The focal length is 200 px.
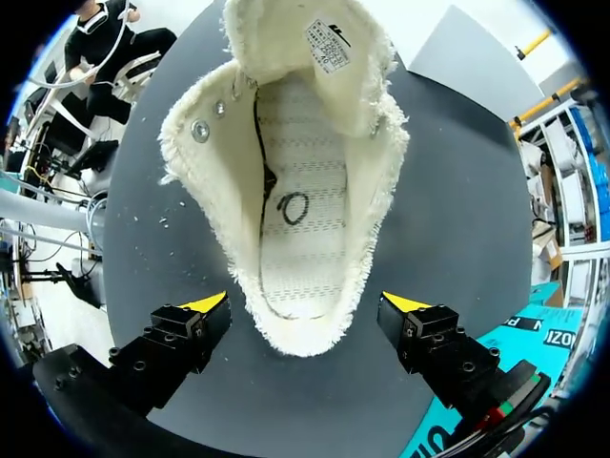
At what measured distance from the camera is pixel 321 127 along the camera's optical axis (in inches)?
6.60

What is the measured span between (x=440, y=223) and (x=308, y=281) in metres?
0.14

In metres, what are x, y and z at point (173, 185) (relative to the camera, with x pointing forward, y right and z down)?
(0.151, -0.120, -0.037)

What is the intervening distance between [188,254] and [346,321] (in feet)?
0.43

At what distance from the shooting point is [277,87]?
16.7 centimetres

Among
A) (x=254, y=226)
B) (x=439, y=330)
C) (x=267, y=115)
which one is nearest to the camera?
(x=439, y=330)

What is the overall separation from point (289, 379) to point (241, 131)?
0.651ft

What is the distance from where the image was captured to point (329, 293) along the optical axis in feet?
0.47

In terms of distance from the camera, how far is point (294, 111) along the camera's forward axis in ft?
0.55

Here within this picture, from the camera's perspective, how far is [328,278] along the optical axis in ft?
0.48

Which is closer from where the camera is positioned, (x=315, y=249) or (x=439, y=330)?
(x=439, y=330)

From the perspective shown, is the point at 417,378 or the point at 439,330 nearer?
the point at 439,330

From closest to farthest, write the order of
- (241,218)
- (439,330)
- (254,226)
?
(439,330), (241,218), (254,226)

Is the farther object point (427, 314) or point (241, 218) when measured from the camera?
point (241, 218)

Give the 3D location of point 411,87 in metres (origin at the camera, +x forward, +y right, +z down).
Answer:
(0.191, 0.138, -0.184)

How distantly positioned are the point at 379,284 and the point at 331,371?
91 mm

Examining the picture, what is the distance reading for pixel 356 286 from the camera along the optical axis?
4.22 inches

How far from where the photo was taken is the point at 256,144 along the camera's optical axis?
0.14 metres

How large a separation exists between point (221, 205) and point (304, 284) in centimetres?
8.5

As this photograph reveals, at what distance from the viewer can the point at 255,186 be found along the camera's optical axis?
133 millimetres

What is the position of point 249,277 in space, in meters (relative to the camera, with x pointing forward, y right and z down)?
(0.105, -0.031, 0.027)

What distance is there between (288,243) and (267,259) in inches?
0.75

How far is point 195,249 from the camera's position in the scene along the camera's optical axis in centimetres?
14.8
